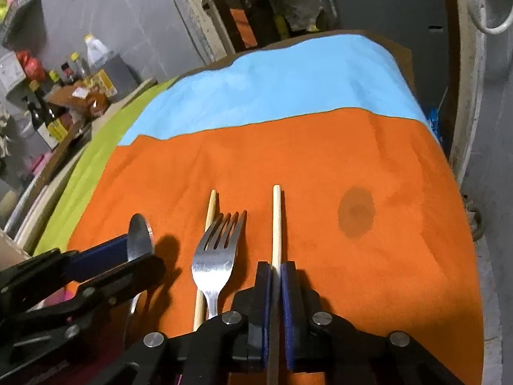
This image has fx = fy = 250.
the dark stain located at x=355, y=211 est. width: 2.1 centimetres
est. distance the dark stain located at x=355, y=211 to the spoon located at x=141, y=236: 13.0 centimetres
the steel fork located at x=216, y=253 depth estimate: 13.3 centimetres
